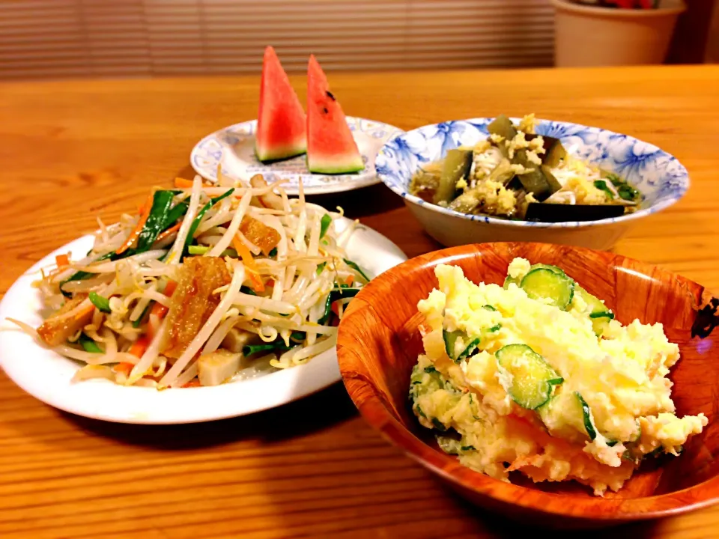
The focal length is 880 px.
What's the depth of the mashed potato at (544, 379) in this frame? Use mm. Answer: 343 mm.
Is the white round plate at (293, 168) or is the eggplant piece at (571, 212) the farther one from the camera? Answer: The white round plate.
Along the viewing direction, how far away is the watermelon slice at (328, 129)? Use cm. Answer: 64.8 cm.
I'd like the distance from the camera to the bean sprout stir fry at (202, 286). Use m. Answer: 0.446 m.
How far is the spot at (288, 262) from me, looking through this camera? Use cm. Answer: 47.0 cm.
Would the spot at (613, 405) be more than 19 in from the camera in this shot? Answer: No.
